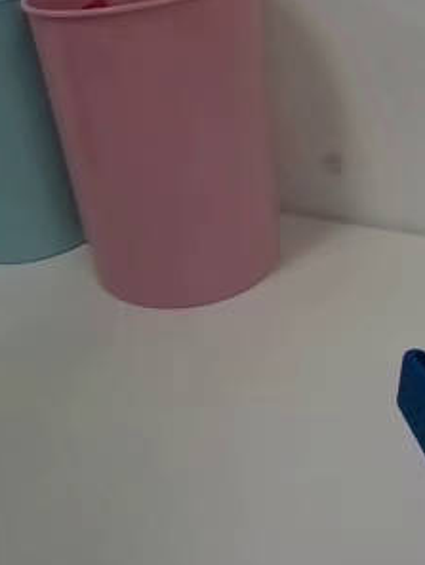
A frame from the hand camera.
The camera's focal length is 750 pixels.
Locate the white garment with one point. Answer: There isn't a white garment in this view.
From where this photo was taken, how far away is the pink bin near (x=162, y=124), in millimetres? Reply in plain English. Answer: The camera's distance to the pink bin near (x=162, y=124) comes out to 461 mm.
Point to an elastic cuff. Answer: This image doesn't seem to have an elastic cuff in it.
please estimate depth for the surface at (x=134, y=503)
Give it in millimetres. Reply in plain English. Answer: The depth of the surface at (x=134, y=503) is 407 mm.
